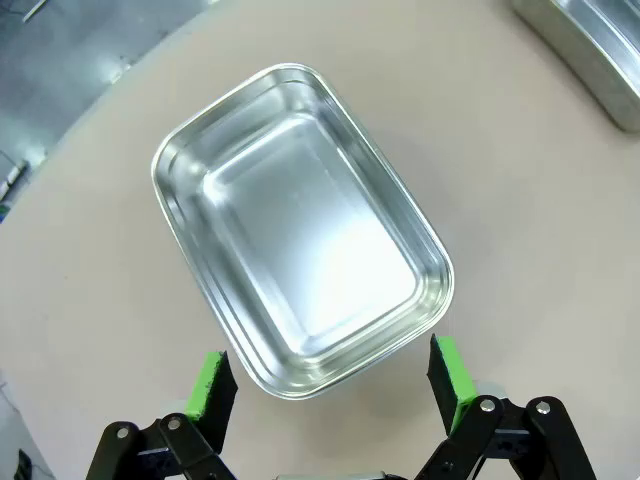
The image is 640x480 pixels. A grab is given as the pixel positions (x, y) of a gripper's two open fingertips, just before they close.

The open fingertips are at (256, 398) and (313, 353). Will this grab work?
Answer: No

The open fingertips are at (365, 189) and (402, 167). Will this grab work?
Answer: Yes

